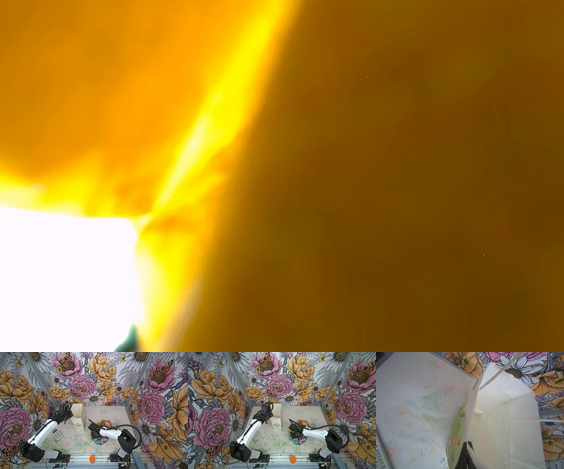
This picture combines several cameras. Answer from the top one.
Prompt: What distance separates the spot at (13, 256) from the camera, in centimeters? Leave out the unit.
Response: 16.1

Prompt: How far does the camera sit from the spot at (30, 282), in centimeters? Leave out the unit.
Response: 16.2

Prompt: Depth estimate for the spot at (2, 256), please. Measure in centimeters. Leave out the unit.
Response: 16.3

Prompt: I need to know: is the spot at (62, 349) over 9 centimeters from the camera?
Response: yes

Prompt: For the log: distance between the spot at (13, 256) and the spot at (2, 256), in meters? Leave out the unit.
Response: 0.004

